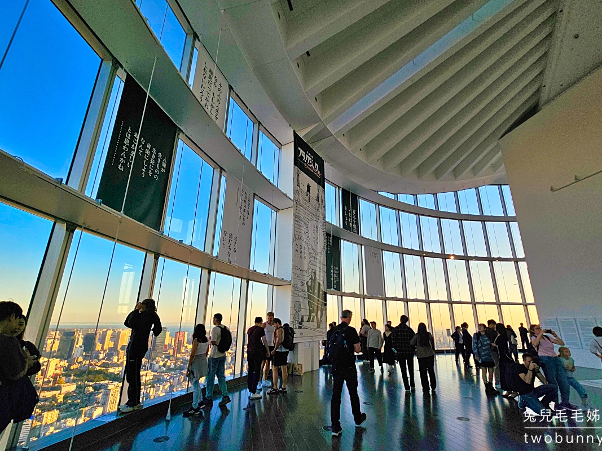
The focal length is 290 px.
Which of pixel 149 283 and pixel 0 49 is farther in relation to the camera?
pixel 149 283

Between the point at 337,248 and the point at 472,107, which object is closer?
the point at 472,107

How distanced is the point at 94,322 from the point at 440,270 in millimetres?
13674

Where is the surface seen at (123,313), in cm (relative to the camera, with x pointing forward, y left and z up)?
(367, 225, -111)

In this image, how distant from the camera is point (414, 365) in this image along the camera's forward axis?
27.9 feet

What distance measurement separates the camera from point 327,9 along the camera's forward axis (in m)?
5.48

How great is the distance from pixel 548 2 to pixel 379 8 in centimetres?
392

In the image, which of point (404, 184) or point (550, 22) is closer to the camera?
point (550, 22)

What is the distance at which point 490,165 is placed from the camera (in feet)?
40.9

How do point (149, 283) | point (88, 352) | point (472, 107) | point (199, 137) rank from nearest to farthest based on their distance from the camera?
point (88, 352)
point (149, 283)
point (199, 137)
point (472, 107)

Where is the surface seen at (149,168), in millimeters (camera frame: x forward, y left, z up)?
(4049, 2117, 794)

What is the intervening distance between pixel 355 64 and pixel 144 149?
484cm

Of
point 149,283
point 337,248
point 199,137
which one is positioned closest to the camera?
point 149,283

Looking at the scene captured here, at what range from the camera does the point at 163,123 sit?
14.8 feet

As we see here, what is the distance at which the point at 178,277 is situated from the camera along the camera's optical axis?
459 cm

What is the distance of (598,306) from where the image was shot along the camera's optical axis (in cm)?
588

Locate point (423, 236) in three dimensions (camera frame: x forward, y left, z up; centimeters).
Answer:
(1388, -596, -54)

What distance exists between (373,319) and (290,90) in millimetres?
8774

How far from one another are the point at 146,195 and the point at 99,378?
2.22 metres

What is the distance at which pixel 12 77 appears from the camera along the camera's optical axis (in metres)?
2.54

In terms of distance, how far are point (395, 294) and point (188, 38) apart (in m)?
11.2

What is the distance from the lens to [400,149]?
10116mm

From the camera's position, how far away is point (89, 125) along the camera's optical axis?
10.9 feet
